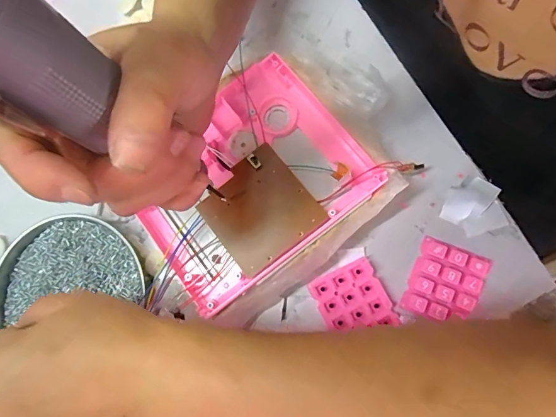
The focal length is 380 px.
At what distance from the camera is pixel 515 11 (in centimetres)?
20.0

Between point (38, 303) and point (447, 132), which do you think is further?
point (447, 132)

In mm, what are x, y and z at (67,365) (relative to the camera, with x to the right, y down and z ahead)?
(-103, 77, 178)

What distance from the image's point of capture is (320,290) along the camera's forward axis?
0.966 feet

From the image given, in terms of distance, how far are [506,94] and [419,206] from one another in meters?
0.169

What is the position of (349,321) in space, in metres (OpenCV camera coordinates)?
(0.053, 0.085, 0.285)

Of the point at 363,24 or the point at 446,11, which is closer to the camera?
the point at 446,11

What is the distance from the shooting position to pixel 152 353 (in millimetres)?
185

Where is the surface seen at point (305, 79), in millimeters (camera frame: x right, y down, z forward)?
(21, -101, 296)

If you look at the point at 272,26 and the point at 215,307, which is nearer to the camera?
the point at 215,307

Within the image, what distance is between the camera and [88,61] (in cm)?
12.4

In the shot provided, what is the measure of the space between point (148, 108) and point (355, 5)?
28.0cm

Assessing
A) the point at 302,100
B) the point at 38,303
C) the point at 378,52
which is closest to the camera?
the point at 38,303

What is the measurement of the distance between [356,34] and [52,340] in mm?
324

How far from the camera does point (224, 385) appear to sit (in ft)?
0.589

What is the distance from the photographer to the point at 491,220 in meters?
0.296

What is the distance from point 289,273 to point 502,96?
28.4cm

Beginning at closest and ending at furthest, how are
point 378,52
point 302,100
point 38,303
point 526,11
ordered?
point 526,11 → point 38,303 → point 302,100 → point 378,52

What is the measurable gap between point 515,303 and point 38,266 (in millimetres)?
380

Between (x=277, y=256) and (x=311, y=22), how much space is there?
220mm

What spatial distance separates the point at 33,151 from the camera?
0.122m

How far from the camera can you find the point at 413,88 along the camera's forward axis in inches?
12.72

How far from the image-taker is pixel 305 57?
327 millimetres
